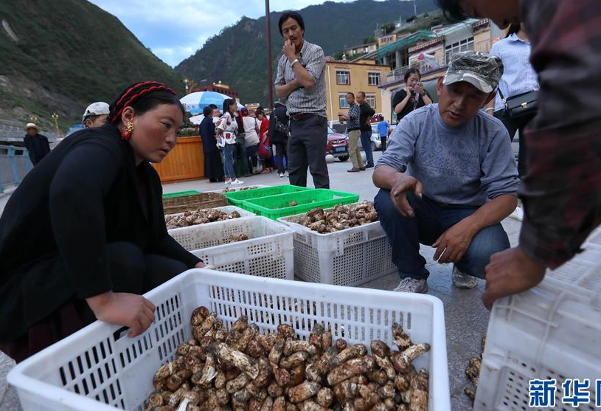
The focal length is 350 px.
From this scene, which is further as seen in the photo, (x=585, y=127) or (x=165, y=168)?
(x=165, y=168)

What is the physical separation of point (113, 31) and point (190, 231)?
296 feet

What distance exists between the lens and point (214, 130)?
930cm

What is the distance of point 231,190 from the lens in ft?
15.9

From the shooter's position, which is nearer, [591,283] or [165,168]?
[591,283]

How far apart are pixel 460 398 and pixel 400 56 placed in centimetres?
5241

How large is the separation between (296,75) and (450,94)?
197 centimetres

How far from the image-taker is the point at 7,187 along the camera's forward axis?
10.7 meters

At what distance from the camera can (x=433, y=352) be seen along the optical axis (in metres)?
1.00

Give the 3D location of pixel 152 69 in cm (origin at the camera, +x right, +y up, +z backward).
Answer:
(-2960, 2716, -7218)

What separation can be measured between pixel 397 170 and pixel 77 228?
173 centimetres

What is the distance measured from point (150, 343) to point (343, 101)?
4469 cm

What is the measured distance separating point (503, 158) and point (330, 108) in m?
42.5

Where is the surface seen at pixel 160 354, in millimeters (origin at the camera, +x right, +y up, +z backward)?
(-581, -620, -1473)

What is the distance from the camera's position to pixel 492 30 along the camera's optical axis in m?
9.25

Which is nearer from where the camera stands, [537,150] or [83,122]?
[537,150]

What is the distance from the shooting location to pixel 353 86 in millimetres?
43988

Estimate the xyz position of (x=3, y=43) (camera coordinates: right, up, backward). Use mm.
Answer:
(-40138, 21829, -49552)

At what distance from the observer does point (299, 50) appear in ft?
12.1

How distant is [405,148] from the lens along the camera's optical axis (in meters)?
2.28

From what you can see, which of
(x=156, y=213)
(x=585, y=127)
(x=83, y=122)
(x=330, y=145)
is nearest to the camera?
(x=585, y=127)

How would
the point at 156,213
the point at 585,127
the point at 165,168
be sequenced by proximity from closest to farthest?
the point at 585,127
the point at 156,213
the point at 165,168

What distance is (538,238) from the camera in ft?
2.62
